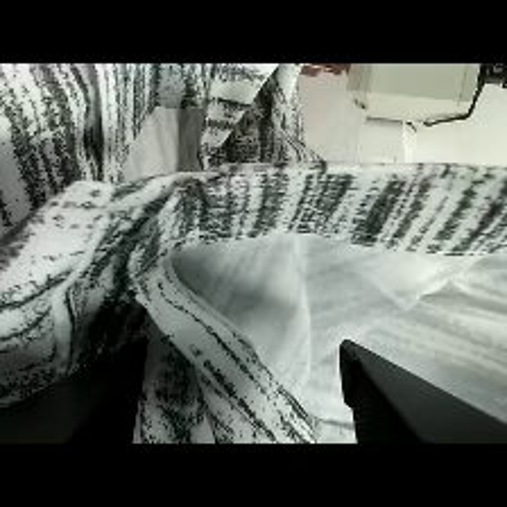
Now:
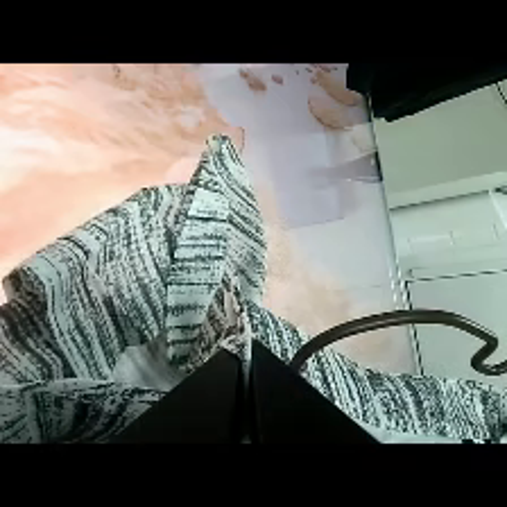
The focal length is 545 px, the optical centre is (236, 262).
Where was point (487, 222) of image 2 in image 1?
[390, 152]
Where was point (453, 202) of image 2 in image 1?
[368, 121]
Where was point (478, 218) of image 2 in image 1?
[384, 144]
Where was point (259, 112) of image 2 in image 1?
out of view
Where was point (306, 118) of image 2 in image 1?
out of view
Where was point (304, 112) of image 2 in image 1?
out of view
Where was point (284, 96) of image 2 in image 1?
out of view
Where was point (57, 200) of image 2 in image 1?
out of view
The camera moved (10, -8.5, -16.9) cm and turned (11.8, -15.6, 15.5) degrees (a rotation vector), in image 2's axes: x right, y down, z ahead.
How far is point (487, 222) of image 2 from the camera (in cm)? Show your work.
Match in image 1: (390, 152)
Lens distortion: small
With the camera's turn undone = (390, 152) rotated by (-11.8, 15.6, -15.5) degrees = (535, 198)
Disparity in x = 535 - 487 = 48 px
Pixels from centre = 535 - 236 = 299 px
Depth = (focal length × move right - pixels from centre × move ahead) / disparity = (545 × 10 - 299 × (-16.9)) / 48 = (5450 - (-5053.1)) / 48 = 10503.1 / 48 = 218.8 cm
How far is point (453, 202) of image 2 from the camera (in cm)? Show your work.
Match in image 1: (368, 121)
Lens distortion: small
With the camera's turn undone = (368, 121) rotated by (-11.8, 15.6, -15.5) degrees = (498, 175)
Disparity in x = 498 - 453 = 45 px
Pixels from centre = 498 - 236 = 262 px
Depth = (focal length × move right - pixels from centre × move ahead) / disparity = (545 × 10 - 262 × (-16.9)) / 45 = (5450 - (-4427.8)) / 45 = 9877.8 / 45 = 219.5 cm
